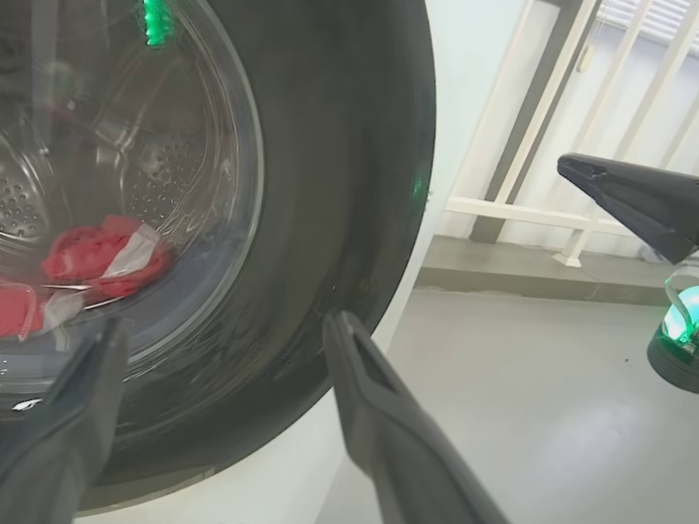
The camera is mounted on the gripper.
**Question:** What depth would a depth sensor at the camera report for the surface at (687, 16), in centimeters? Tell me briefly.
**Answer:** The surface at (687, 16) has a depth from the camera of 134 cm.

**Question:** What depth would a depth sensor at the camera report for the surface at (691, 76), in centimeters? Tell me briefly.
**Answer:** The surface at (691, 76) has a depth from the camera of 145 cm.

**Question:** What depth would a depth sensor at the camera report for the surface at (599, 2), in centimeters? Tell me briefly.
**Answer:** The surface at (599, 2) has a depth from the camera of 126 cm.

